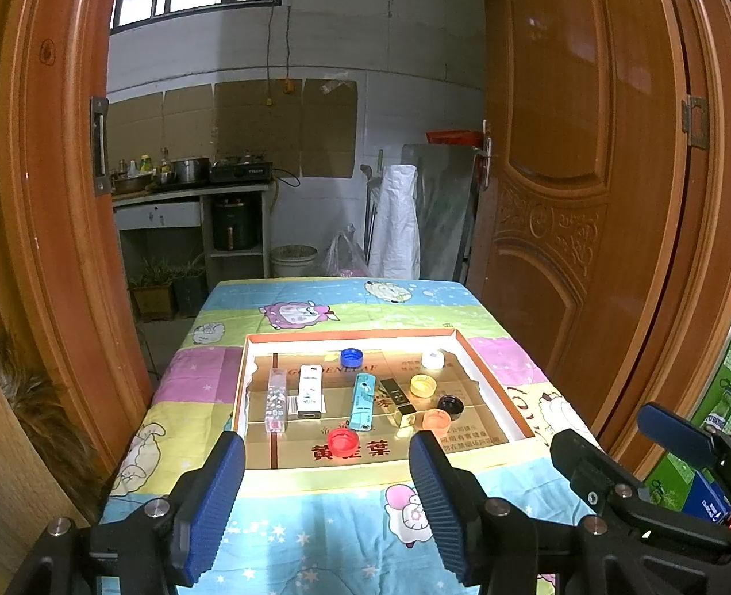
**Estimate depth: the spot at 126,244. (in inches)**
63.8 inches

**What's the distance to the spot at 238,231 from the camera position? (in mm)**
1796 millimetres

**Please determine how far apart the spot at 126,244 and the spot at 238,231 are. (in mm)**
657 millimetres

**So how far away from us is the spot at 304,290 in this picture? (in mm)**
682 millimetres

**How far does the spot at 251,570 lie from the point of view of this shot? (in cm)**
19.3 centimetres

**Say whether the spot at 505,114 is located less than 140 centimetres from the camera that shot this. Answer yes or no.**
yes

